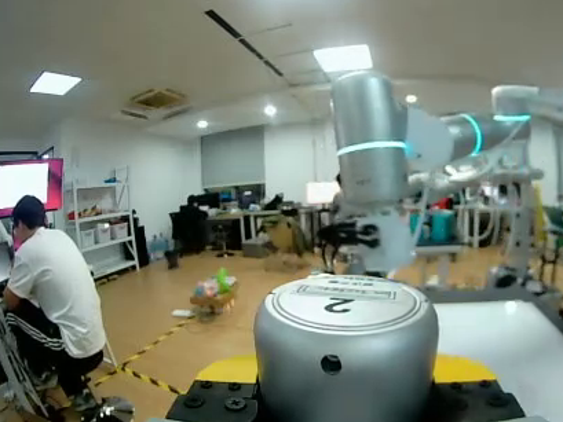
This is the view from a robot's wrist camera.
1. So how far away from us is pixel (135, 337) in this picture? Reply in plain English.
It's roughly 215 centimetres from the lens.
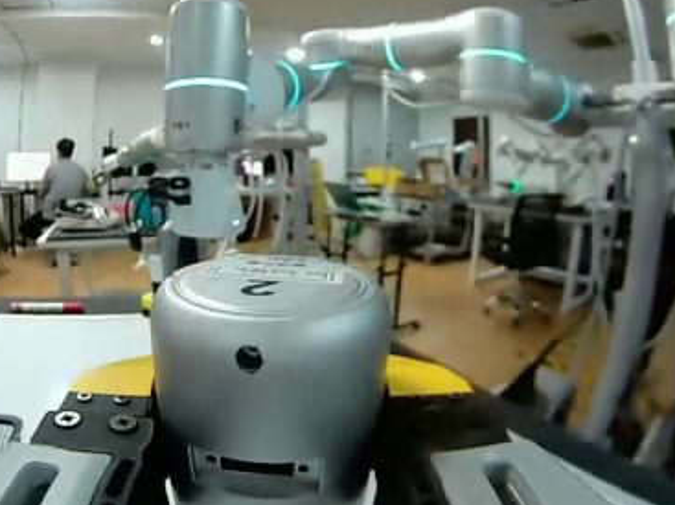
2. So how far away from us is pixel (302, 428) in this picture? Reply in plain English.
It's roughly 7 centimetres from the lens.
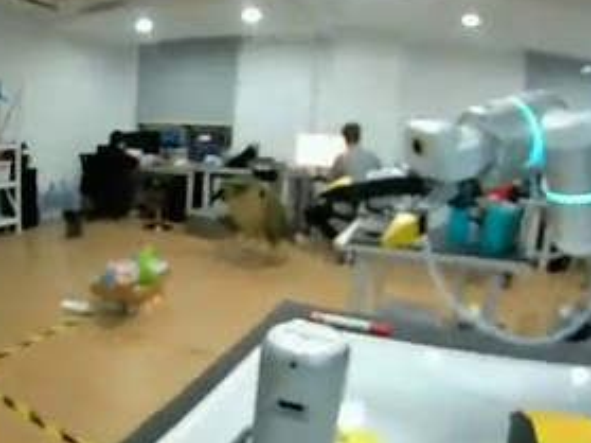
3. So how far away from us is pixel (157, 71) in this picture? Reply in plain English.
It's roughly 554 centimetres from the lens.
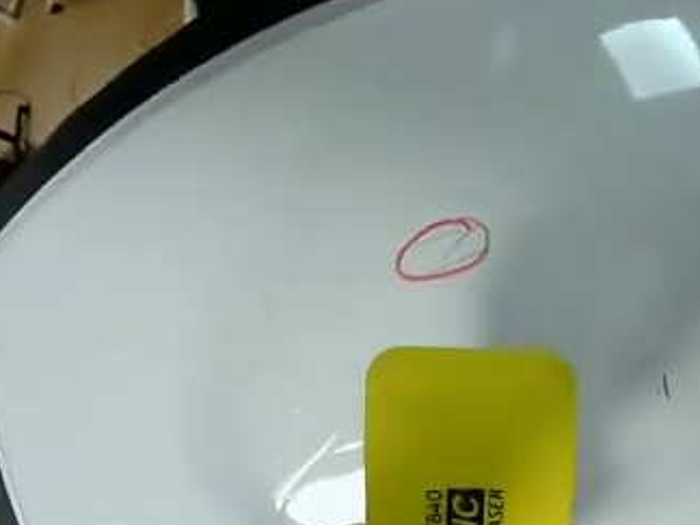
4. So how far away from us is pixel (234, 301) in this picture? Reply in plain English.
It's roughly 21 centimetres from the lens.
